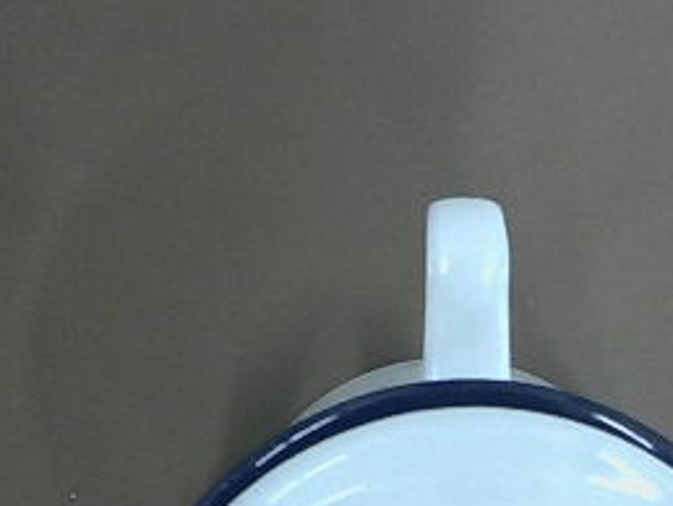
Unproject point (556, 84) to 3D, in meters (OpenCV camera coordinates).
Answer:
(0.051, -0.039, 0.276)

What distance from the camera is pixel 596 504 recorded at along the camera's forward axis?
6.79 inches

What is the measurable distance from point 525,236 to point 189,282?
0.08 metres

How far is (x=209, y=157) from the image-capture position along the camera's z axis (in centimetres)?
28.1

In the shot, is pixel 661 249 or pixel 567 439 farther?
pixel 661 249

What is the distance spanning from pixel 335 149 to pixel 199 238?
3.7 centimetres

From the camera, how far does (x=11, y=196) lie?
284 mm

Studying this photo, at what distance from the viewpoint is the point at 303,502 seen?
176 mm

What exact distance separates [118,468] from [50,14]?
0.10 meters

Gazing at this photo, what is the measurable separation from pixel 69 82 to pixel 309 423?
0.434 ft

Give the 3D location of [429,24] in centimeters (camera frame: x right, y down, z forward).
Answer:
(2.1, -5.3, 27.8)

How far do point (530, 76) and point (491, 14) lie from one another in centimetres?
1.7

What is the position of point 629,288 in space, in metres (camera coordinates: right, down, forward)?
(0.067, 0.008, 0.276)

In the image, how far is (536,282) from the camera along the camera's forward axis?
0.910 ft

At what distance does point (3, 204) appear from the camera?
28.4 centimetres

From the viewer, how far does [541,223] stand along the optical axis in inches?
10.91

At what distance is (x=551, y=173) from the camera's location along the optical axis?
10.90 inches

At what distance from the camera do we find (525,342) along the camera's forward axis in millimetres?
278

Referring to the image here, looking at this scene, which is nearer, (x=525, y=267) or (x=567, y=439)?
(x=567, y=439)
